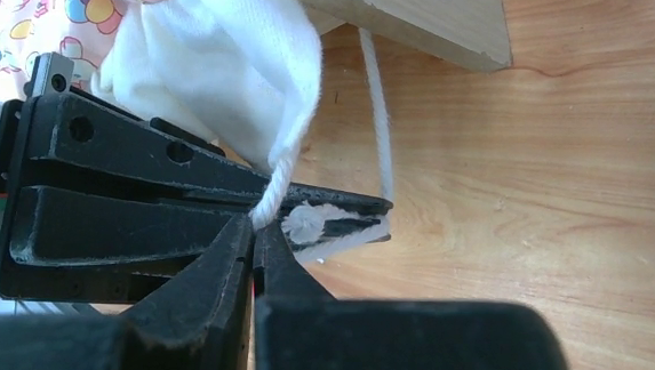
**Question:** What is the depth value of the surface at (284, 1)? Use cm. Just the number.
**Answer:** 15.7

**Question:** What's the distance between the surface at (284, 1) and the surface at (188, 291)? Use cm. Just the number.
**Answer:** 10.6

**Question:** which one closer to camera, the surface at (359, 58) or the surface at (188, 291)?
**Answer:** surface at (188, 291)

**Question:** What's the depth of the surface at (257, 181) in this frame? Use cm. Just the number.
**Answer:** 17.0

